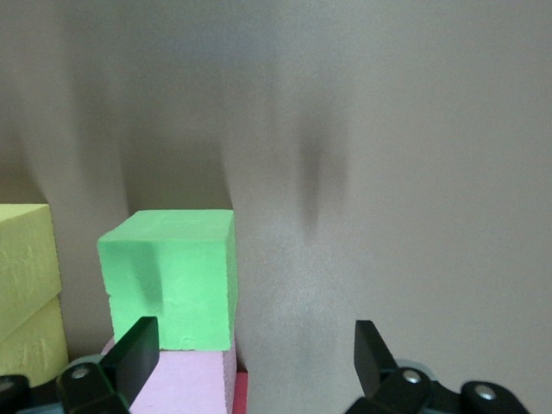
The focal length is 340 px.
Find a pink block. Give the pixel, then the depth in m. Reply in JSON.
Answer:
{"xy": [185, 385], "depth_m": 0.173}

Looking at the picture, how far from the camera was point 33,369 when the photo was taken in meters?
0.198

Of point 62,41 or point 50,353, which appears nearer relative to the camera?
point 62,41

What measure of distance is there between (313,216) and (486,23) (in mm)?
152

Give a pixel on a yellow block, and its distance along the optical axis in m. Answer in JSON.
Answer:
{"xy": [26, 285], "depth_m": 0.187}

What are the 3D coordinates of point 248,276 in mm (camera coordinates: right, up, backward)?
(-20, -44, -225)

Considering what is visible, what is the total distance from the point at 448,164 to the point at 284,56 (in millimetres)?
124

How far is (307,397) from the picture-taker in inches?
9.91

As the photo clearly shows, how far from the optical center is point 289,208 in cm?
21.5

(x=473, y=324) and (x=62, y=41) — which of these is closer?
(x=62, y=41)

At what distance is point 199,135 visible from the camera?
0.202m

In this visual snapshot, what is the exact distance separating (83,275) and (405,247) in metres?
0.216

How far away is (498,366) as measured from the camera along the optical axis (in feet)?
0.835

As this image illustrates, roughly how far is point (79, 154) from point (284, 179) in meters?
0.125

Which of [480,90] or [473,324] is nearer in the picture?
[480,90]

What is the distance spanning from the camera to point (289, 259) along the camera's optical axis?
0.224 m

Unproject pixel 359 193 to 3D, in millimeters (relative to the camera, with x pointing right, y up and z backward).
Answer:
(52, 11, -216)

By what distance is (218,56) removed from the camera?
0.628ft

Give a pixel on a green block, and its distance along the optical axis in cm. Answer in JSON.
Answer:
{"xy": [172, 276], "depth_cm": 15.5}

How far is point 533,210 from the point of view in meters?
0.225
